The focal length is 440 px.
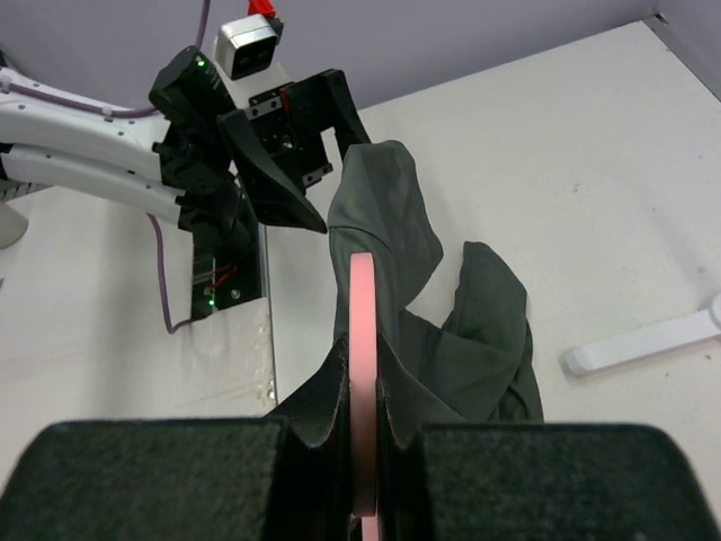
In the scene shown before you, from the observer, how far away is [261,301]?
0.641 meters

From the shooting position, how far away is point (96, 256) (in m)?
0.772

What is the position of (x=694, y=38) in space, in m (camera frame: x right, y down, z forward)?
(0.514, -0.377, 0.693)

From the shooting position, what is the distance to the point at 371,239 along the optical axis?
270 millimetres

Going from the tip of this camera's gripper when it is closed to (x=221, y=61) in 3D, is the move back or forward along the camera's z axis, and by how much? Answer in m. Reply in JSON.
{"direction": "forward", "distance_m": 0.209}

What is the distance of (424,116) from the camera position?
75.9cm

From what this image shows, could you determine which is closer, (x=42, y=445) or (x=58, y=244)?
(x=42, y=445)

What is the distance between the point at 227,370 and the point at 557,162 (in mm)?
555

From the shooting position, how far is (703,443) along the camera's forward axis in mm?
437

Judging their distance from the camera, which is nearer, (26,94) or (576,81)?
(26,94)

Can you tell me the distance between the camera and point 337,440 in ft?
0.222

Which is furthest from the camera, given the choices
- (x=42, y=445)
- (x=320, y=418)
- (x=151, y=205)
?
(x=151, y=205)

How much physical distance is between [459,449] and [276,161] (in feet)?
1.280

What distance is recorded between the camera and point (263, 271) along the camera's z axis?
668 millimetres

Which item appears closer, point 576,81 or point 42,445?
point 42,445

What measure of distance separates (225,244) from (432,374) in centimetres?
34.5

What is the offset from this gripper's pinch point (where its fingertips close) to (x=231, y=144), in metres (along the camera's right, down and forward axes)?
(-0.111, -0.126, 0.209)

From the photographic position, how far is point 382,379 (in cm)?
10.6

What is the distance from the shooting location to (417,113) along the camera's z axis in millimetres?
769

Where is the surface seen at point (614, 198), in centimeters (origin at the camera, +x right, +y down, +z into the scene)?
(33.2, -10.7, 59.5)

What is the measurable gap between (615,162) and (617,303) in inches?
8.80

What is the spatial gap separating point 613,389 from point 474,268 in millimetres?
208

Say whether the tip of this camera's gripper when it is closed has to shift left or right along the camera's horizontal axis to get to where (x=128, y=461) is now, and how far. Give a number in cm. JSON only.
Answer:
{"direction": "left", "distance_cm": 1.6}

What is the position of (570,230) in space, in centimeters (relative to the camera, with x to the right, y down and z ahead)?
(26.8, -6.3, 58.8)

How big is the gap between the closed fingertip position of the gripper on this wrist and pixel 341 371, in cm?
4.0

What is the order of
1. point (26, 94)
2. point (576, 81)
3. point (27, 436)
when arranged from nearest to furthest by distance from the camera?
point (26, 94) → point (27, 436) → point (576, 81)

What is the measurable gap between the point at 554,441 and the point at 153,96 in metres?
0.472
